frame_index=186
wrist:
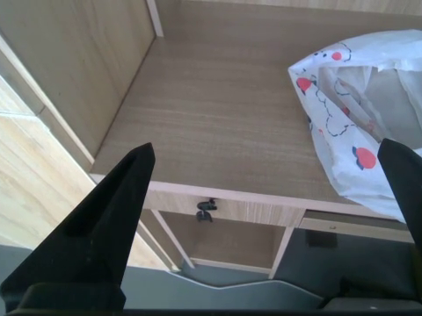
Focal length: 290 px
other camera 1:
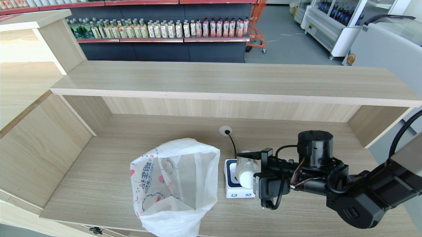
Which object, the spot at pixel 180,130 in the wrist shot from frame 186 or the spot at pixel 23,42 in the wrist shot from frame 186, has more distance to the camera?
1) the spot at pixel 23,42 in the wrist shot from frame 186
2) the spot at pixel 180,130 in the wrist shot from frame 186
2
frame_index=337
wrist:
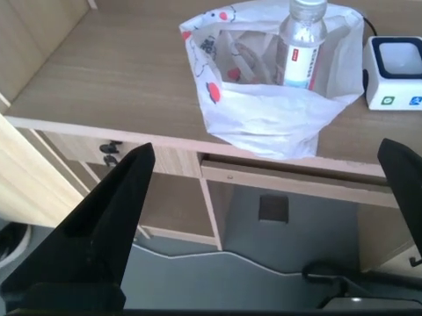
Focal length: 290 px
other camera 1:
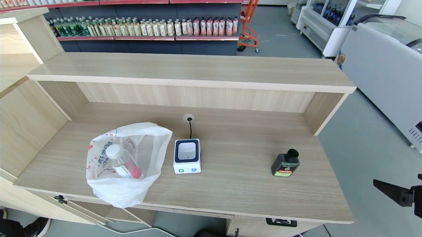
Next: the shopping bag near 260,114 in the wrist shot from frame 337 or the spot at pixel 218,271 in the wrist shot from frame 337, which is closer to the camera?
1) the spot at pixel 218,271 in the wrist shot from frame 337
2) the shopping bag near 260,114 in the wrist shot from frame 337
2
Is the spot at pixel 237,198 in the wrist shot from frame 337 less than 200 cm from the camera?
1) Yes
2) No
1
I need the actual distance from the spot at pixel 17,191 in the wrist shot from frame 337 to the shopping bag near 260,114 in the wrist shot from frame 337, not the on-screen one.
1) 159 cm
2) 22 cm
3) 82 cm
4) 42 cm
3
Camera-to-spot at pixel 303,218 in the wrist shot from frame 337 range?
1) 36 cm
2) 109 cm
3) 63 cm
2
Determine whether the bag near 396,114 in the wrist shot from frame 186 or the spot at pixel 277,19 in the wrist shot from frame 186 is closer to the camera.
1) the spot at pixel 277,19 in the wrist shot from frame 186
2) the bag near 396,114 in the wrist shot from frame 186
2
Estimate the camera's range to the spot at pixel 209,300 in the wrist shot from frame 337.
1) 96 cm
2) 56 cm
1
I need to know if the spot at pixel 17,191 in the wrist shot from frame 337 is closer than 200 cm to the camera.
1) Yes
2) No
1
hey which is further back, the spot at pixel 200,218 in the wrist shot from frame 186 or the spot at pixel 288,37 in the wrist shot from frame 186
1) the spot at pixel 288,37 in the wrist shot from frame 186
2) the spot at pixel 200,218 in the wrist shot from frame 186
1
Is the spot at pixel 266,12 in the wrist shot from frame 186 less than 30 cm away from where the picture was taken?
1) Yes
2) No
2
